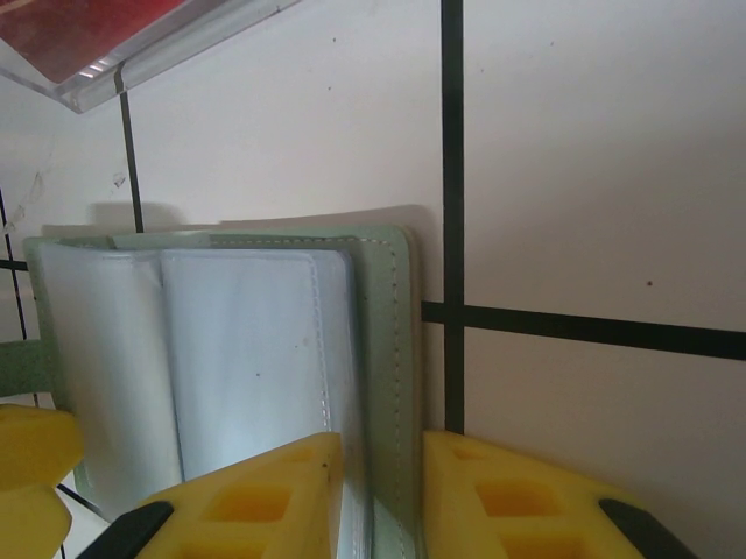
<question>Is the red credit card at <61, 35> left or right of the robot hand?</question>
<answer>My answer: left.</answer>
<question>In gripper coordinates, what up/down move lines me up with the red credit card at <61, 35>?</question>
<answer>It's 7.7 centimetres up in the gripper's frame.</answer>
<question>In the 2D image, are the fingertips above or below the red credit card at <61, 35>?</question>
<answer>The fingertips appear below the red credit card at <61, 35> in the 2D image.</answer>
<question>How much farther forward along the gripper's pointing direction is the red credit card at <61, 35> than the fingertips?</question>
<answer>5.7 centimetres forward.</answer>
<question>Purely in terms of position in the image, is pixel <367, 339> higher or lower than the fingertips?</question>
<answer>Pixel <367, 339> is higher in the image.</answer>
